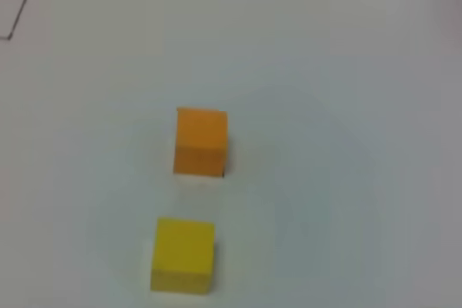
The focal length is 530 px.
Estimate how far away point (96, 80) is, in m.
0.486
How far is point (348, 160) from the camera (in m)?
0.478
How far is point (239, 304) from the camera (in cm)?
38.4
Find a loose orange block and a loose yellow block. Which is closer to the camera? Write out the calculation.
Loose orange block: at (200, 140), depth ≈ 41.1 cm
Loose yellow block: at (183, 254), depth ≈ 35.9 cm
Depths: 35.9 < 41.1
Closer: loose yellow block
